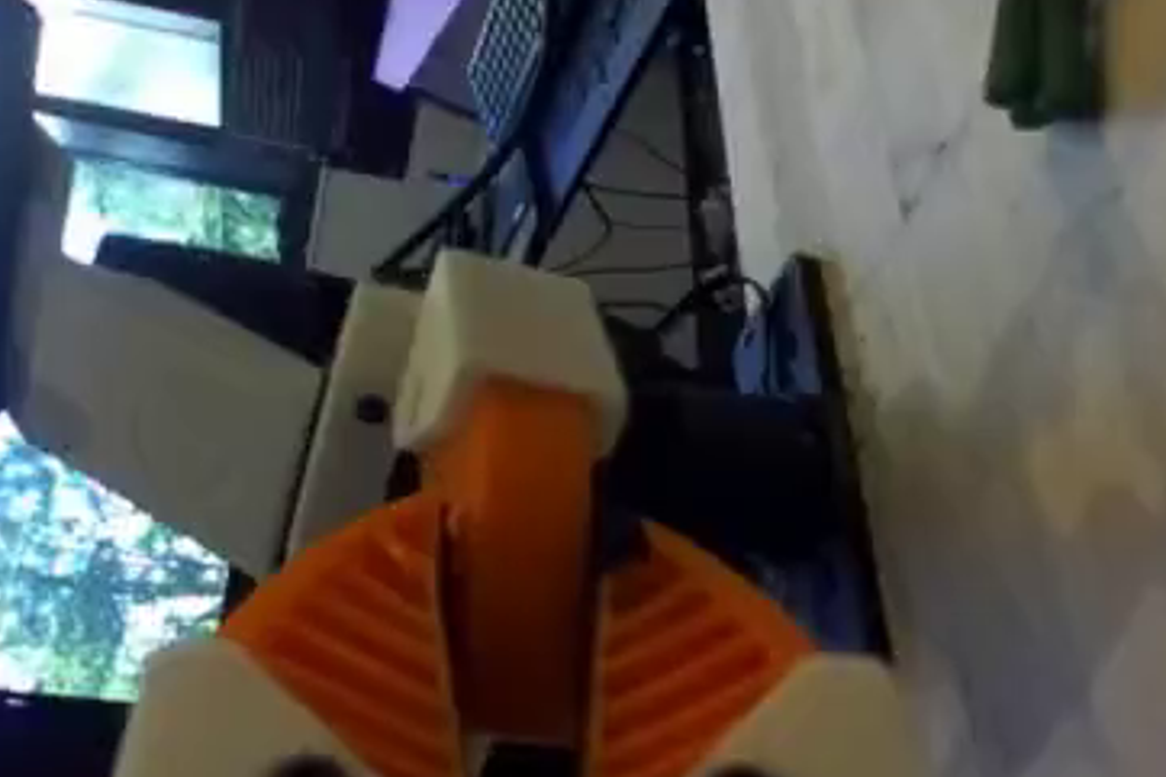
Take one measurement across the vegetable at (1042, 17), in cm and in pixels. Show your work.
Real size ≈ 3.1 cm
Edges: (996, 17), (1099, 17)
Apparent size = 1099 - 996 = 103 px
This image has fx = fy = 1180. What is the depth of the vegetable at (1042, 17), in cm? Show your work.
Distance from the camera = focal length * real size / apparent size = 1180 * 3.1 / 103 = 35.5 cm
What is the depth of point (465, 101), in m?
1.851
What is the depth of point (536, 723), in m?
0.178
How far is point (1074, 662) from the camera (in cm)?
30.7
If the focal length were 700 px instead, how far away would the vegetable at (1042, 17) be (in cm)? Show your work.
Distance from the camera = focal length * real size / apparent size = 700 * 3.1 / 103 = 21.1 cm
